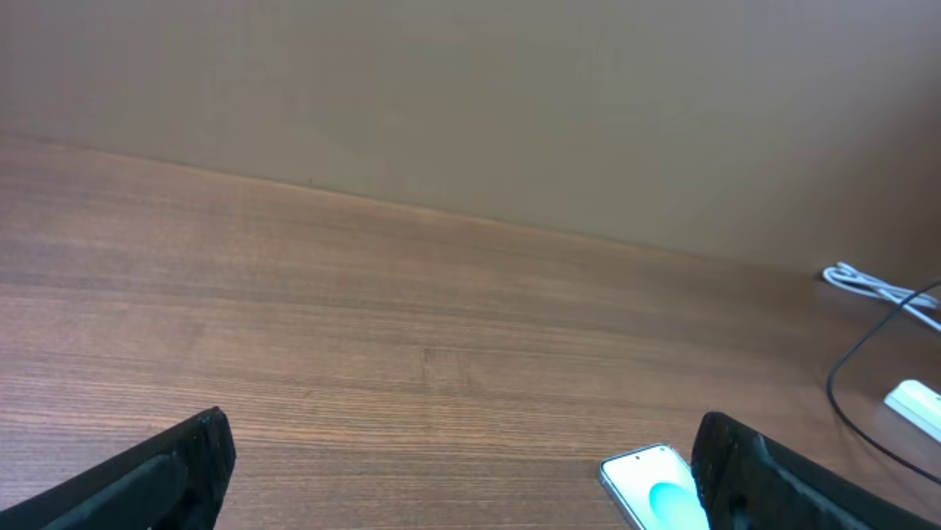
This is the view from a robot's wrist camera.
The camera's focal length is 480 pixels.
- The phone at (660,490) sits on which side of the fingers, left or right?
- Right
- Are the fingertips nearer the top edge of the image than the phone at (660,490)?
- Yes
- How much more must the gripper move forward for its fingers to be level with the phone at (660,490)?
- 14.8 centimetres
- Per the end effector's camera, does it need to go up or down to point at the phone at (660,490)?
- Down
